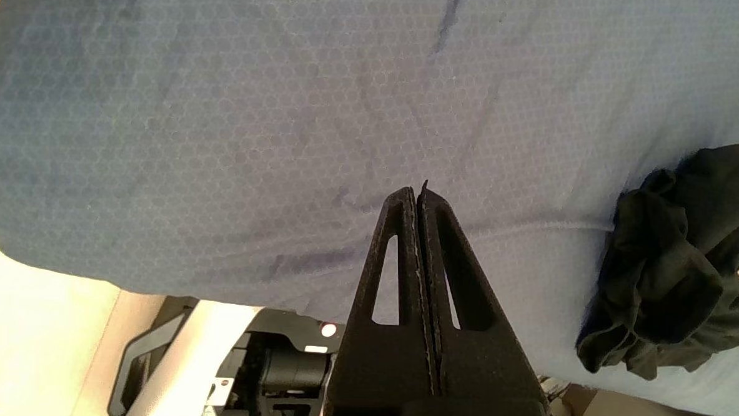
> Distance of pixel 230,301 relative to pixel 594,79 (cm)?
31.1 cm.
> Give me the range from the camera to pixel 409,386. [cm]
7.1 cm.
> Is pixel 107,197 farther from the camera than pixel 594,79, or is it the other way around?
Pixel 594,79.
